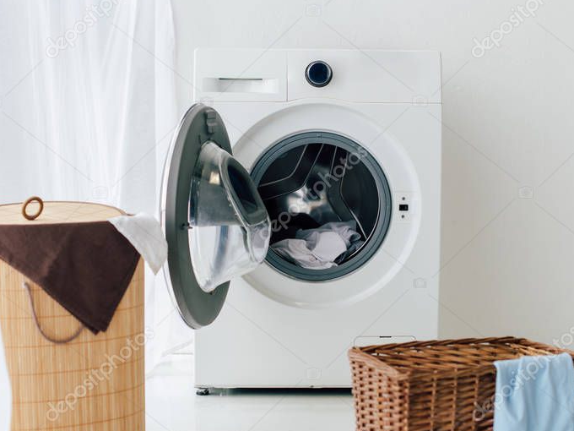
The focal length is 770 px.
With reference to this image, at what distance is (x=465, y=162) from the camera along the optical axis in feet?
9.04

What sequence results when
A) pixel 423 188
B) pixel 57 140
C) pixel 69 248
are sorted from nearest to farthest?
pixel 69 248 < pixel 57 140 < pixel 423 188

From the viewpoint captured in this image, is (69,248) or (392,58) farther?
(392,58)

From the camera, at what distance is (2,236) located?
1413 millimetres

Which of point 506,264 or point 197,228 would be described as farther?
point 506,264

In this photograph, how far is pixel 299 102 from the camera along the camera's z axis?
213cm

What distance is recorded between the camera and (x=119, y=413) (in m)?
1.52

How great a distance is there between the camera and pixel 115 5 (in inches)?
88.2

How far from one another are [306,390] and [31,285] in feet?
3.52

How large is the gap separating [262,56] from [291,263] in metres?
0.58

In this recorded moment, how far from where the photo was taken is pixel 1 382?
101 cm

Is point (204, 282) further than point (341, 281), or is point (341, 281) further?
point (341, 281)

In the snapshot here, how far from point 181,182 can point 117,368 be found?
389mm

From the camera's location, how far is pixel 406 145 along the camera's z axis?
214 cm

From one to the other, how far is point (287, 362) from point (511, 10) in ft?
4.91

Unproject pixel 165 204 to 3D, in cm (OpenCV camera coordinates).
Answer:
(-23, -2, 145)

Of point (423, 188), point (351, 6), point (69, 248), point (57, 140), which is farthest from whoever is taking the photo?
point (351, 6)

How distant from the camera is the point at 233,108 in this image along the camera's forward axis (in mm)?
2120

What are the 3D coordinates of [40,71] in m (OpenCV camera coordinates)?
(-0.54, -0.31, 1.68)

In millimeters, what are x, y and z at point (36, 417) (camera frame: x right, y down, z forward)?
(-475, 382, 1435)

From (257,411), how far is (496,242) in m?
1.17

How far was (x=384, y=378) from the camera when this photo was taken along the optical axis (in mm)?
1449

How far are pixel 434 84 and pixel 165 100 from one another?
886 millimetres
